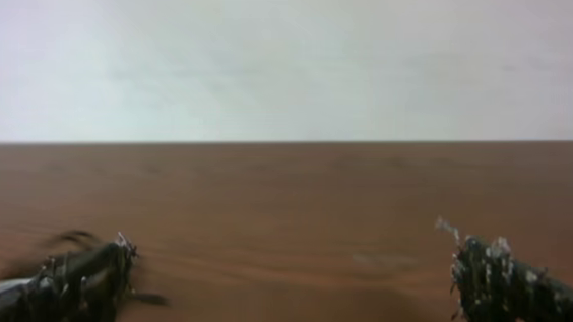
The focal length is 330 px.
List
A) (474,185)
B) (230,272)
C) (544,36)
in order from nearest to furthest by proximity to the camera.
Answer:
1. (230,272)
2. (474,185)
3. (544,36)

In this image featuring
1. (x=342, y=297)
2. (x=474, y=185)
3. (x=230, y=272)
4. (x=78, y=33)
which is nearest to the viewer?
(x=342, y=297)

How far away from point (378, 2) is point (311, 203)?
33.4cm

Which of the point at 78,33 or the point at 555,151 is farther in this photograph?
the point at 78,33

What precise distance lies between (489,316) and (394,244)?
0.305 meters

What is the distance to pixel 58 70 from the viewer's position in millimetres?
635

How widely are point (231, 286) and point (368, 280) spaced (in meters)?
0.137

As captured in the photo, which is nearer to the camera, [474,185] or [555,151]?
[474,185]

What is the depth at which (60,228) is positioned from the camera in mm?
438

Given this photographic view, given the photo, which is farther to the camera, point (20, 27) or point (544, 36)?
point (20, 27)

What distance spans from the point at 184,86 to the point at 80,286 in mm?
585

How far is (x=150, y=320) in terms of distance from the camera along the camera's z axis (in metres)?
0.304

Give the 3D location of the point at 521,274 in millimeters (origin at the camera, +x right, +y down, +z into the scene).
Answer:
(53, 26, 75)

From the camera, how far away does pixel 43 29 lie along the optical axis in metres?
0.601

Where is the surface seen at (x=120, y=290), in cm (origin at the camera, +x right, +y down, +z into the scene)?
(-4.7, 3.6, 9.2)

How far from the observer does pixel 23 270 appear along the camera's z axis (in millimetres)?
370

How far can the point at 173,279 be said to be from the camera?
34.6cm

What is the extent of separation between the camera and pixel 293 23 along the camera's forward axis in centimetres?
54.4

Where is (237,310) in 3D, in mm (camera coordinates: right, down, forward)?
(-46, 139, 308)

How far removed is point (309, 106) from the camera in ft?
1.975

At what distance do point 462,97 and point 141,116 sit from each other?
23.62 inches

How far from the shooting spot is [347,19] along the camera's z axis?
531 millimetres

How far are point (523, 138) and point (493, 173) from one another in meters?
0.153
